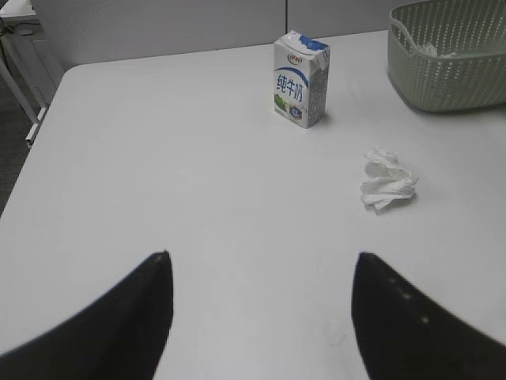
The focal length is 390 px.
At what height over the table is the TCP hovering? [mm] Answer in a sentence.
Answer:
I'd estimate 221mm.
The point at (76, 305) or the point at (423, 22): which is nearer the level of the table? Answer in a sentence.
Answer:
The point at (76, 305) is lower.
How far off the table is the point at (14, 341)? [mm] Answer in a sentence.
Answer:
It's 0mm up.
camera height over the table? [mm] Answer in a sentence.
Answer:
It's 330mm up.
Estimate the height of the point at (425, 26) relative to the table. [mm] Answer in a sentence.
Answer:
Its height is 46mm.
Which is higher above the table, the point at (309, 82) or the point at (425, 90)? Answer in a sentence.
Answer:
It's the point at (309, 82).
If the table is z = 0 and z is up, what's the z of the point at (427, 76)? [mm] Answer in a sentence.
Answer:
It's 58mm up.
